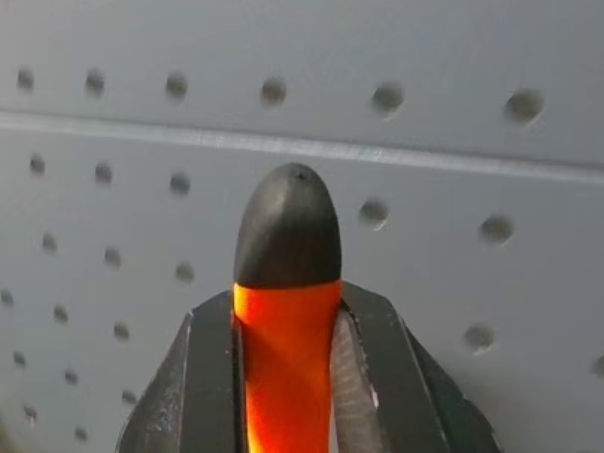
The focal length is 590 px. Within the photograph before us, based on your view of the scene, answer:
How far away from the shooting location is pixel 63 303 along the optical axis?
16.9 centimetres

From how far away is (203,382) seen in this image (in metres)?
0.071

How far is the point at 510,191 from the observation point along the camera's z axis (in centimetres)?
11.7

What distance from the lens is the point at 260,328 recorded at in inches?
3.32

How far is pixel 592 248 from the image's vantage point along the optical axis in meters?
0.115

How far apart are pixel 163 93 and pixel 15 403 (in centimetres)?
13.0

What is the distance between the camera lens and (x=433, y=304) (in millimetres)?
130

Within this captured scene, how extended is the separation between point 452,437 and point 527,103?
0.221 ft

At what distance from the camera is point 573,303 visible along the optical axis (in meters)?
0.119

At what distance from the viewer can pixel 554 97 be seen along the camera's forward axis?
109 millimetres

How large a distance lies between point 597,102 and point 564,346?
0.048m

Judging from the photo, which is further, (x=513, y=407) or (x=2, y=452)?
(x=2, y=452)

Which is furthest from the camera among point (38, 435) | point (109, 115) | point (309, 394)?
point (38, 435)

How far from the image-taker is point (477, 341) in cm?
12.9

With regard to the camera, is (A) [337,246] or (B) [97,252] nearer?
(A) [337,246]

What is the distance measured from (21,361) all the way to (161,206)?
0.087m

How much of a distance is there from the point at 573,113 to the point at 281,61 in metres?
0.056

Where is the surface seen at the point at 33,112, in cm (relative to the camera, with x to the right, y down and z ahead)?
(-7.3, -3.1, 15.4)

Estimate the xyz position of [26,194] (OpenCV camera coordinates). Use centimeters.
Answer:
(-8.1, -1.0, 16.4)

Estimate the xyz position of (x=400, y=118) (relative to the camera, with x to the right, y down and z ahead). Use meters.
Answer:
(0.019, -0.021, 0.120)

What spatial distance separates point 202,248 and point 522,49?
8.1 cm

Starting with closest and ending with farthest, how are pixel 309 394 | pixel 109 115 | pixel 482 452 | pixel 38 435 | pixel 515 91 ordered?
pixel 482 452 → pixel 309 394 → pixel 515 91 → pixel 109 115 → pixel 38 435

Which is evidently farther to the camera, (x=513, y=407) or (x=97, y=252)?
(x=97, y=252)
